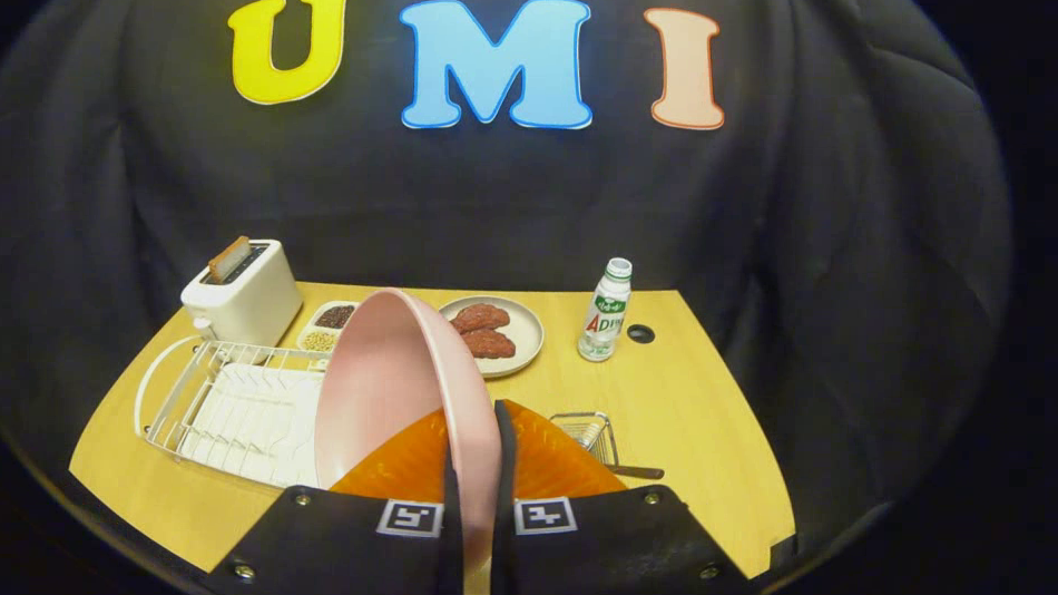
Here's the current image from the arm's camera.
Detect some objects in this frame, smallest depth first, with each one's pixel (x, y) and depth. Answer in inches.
1. white dish rack: [248, 411]; 16.9 in
2. white toaster: [248, 294]; 20.2 in
3. white plastic bottle: [604, 320]; 21.0 in
4. orange letter I: [687, 100]; 22.6 in
5. divided food tray: [314, 338]; 23.8 in
6. brown meat: [483, 343]; 23.9 in
7. white plate: [527, 333]; 25.4 in
8. brown meat: [477, 316]; 26.4 in

